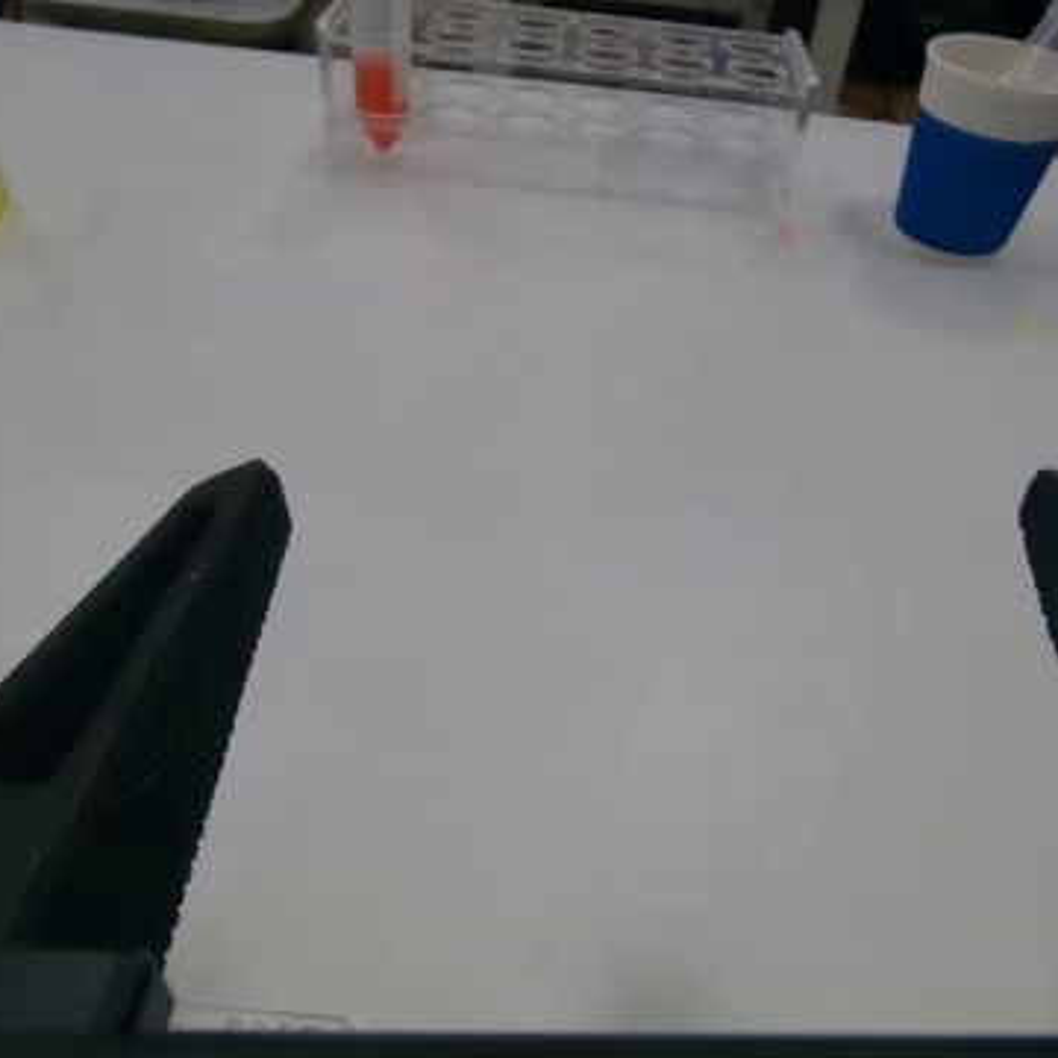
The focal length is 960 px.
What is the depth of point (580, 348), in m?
0.404
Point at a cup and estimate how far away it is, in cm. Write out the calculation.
Position in the image: (991, 127)
Edges: (911, 132), (1046, 161)
Size in the image = sqrt((1046 - 911)^2 + (161 - 132)^2) = 138 px
Actual size ≈ 6.3 cm
Depth = focal length * actual size / size in the image = 960 * 6.3 / 138 = 43.8 cm
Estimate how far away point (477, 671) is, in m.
0.280
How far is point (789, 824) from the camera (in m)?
0.254
